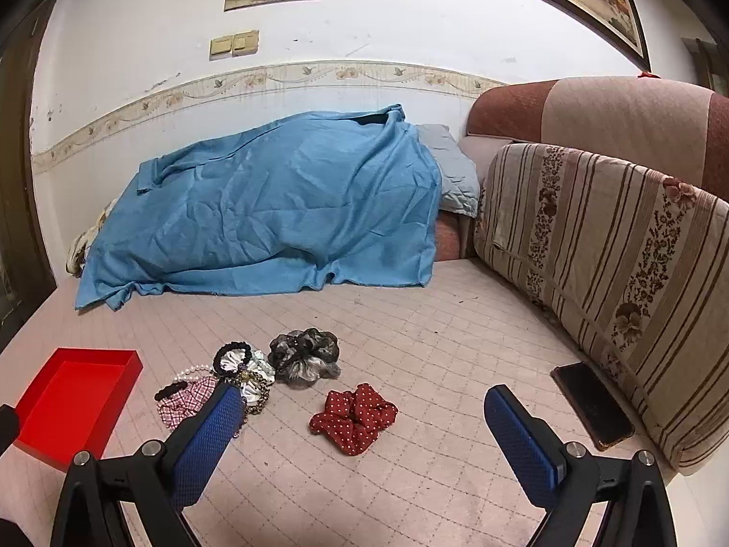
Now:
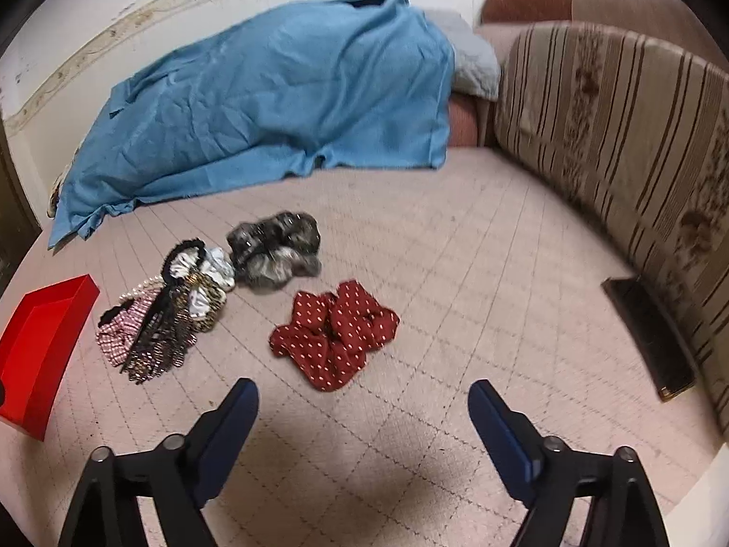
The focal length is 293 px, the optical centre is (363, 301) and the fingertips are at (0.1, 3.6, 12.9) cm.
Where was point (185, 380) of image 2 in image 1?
[242, 447]
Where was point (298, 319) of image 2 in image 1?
[331, 409]
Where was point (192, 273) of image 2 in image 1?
[242, 369]
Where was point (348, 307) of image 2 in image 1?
[364, 402]
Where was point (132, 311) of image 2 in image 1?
[192, 392]
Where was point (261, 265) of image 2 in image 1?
[297, 369]
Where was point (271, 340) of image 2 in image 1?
[312, 422]
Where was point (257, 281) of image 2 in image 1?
[294, 380]
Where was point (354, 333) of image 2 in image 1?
[369, 418]
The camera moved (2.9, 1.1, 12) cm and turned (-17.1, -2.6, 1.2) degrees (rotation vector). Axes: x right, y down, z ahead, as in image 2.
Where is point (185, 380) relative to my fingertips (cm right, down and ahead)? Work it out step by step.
Match in image 1: (242, 447)
Lens distortion: too large to triangulate
Depth by eye ≈ 21.1 cm
Right of the camera ≈ -15.2 cm
Down from the camera ≈ 6.8 cm
From the fingertips = (right, down, depth) - fingertips = (-15.2, 6.8, 21.1) - (0.1, 3.6, 12.9) = (-15.3, 3.2, 8.2) cm
Would the fingertips close on that exact spot? no
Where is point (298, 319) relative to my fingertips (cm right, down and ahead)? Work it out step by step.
Match in image 1: (331, 409)
Lens distortion: small
Without the rotation = (331, 409) rotated by (17.1, 2.6, -1.2) degrees = (347, 317)
Disparity in x = 347 - 298 = 49 px
Pixels from centre = 347 - 363 = -16 px
Depth = (focal length * move right - pixels from centre * move ahead) / disparity = (293 * 2.9 - (-16) * 12) / 49 = (849.7 - (-192)) / 49 = 1041.7 / 49 = 21.3 cm
Right of the camera = (x - centre x) * depth / focal length = (298 - 363) * 21.3 / 293 = -4.7 cm
Down from the camera = (y - centre y) * depth / focal length = (319 - 301) * 21.3 / 293 = 1.3 cm
From the fingertips = (right, down, depth) - fingertips = (-4.7, 1.3, 21.3) - (0.1, 3.6, 12.9) = (-4.8, -2.3, 8.4) cm
Would the fingertips close on that exact spot? no
